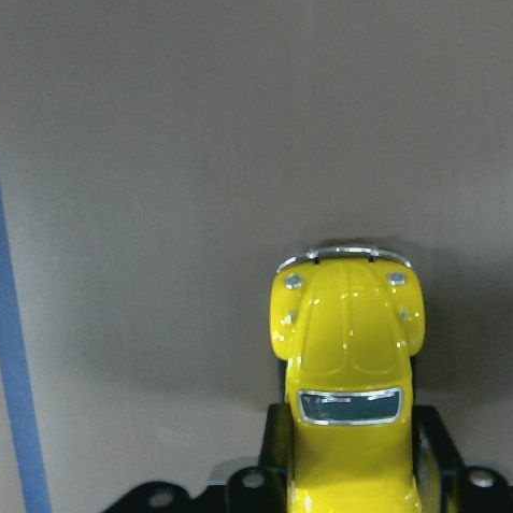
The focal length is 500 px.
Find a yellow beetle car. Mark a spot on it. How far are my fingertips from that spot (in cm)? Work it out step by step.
Where the fingertips would meet: at (351, 435), depth ~ 16.0 cm
Yellow beetle car: at (346, 313), depth ~ 14.5 cm
Ahead = object depth - fingertip depth = 14.5 - 16.0 = -1.5 cm
Right of the fingertips ~ -0.3 cm
Down from the fingertips ~ -4.1 cm
Straight-line distance = sqrt(ahead**2 + right**2 + down**2) = sqrt((-1.5)**2 + (-0.3)**2 + (-4.1)**2) = 4.4 cm
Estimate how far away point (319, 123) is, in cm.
15.9
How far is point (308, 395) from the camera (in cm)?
14.1
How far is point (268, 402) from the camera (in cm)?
17.7
